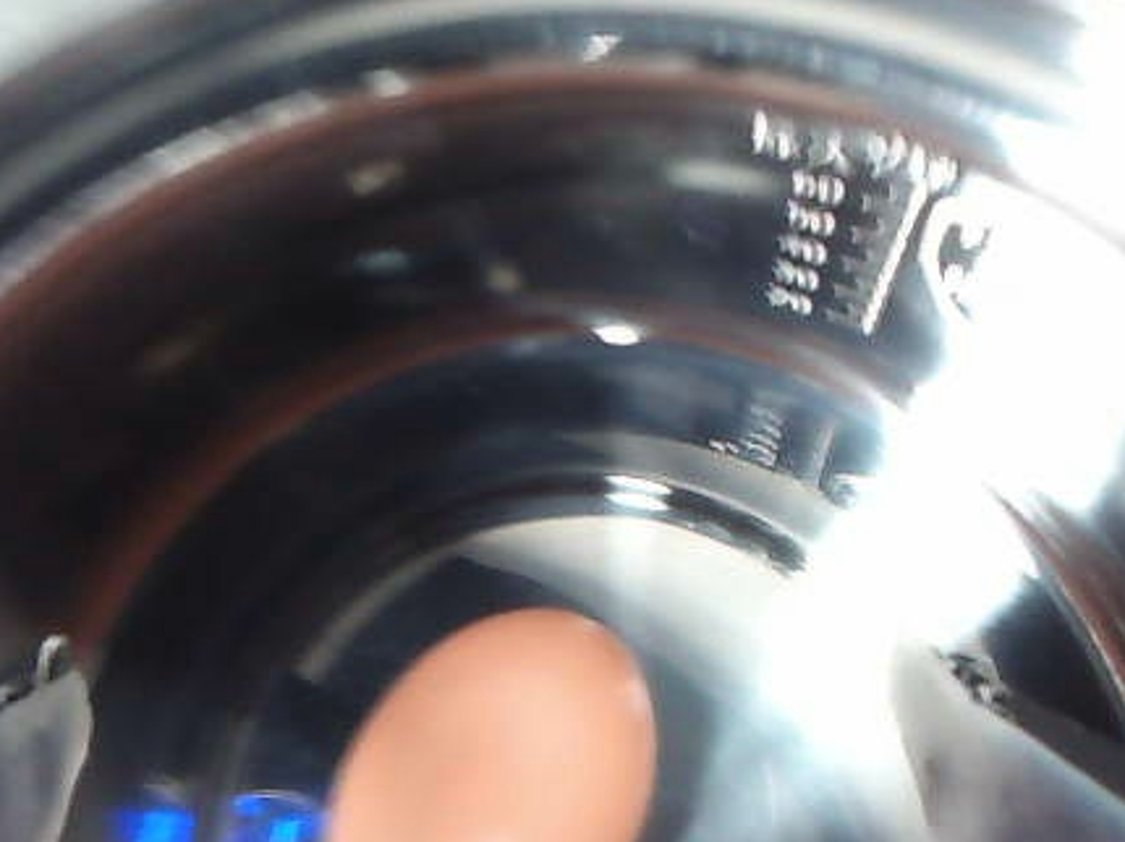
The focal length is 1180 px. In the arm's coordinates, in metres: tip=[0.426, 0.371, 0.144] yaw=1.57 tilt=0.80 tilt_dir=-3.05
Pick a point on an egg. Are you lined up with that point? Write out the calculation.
Egg: at (493, 798)
Where the gripper would land if lowered vertically: (517, 727)
Gap right in the image ≈ -0.003 m
Gap up in the image ≈ -0.009 m
Image right, in the arm's axes = (cos(yaw), sin(yaw)) = (cos(1.57), sin(1.57)) = (0.001, 1.000)
Image up, in the arm's axes = (-sin(yaw), cos(yaw)) = (-1.000, 0.001)
Move = gap right × image right + gap up × image up = -0.003 × (0.001, 1.000) + (-0.009) × (-1.000, 0.001) = (0.009, -0.003) m
New position = tip + move = (0.426, 0.371) + (0.009, -0.003) = (0.435, 0.368) m
Length of the move = √(0.009² + (-0.003)²) = 0.009 m
Lined up (within 0.02 m)? 0.009 < 0.02, so yes
